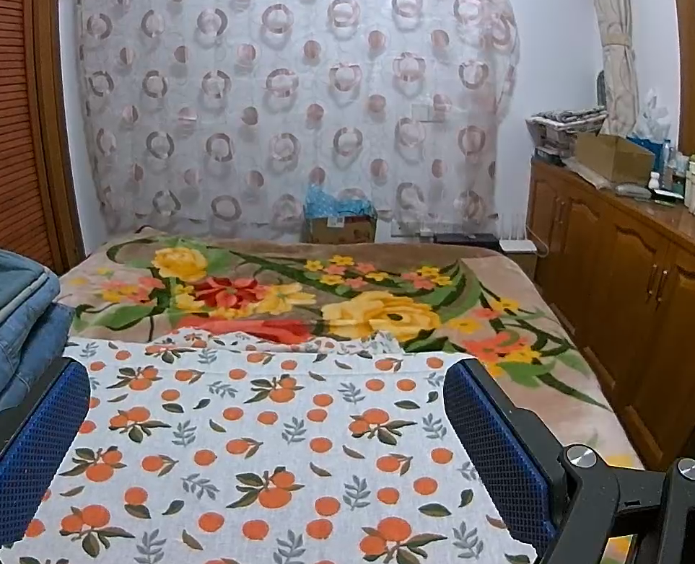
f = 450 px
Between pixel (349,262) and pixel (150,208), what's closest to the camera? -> Pixel (349,262).
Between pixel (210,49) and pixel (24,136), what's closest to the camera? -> Pixel (24,136).
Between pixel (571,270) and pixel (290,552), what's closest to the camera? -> Pixel (290,552).
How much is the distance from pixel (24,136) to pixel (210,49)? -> 1.13 meters.
